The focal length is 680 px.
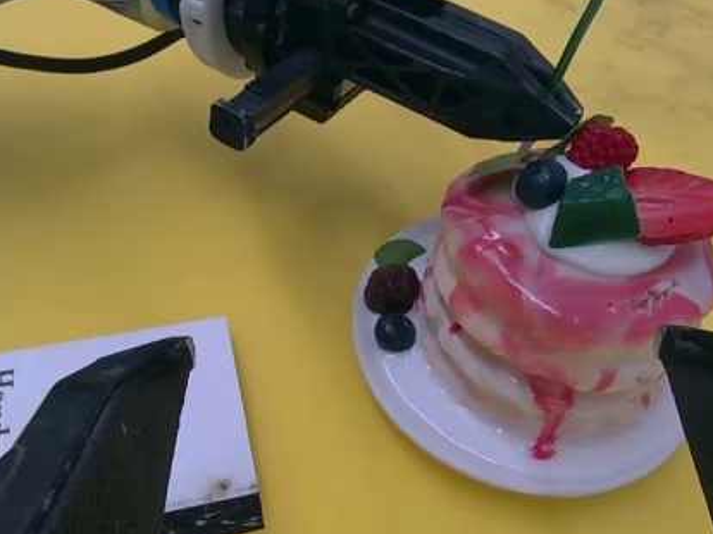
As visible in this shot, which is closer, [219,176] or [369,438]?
[369,438]

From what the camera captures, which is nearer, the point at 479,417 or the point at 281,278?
the point at 479,417

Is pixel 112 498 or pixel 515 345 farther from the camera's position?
pixel 515 345

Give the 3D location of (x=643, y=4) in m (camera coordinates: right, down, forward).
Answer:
(0.185, -0.170, 0.432)

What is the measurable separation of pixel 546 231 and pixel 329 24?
0.301ft

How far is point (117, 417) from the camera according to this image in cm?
7.5

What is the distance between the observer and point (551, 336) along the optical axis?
17.9cm

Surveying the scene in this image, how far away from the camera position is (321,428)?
22.1 cm

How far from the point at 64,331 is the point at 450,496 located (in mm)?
143

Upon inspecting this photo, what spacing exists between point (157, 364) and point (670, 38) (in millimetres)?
413

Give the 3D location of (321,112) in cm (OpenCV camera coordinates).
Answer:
(-1.2, -5.3, 23.3)

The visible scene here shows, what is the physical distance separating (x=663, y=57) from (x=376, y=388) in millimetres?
292

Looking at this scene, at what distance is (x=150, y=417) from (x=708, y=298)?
0.517 feet

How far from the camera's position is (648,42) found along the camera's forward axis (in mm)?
400

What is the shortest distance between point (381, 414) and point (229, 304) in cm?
7.0

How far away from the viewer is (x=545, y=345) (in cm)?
18.2

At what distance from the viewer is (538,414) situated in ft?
0.654

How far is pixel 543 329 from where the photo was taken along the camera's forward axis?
0.589ft

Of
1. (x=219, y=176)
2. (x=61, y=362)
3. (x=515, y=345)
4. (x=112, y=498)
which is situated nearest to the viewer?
(x=112, y=498)

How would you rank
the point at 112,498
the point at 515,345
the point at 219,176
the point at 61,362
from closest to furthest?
the point at 112,498 → the point at 515,345 → the point at 61,362 → the point at 219,176

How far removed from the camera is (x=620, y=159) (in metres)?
0.190

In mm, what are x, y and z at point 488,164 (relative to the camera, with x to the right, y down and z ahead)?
(40, -31, 205)

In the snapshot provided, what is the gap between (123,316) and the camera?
0.243m
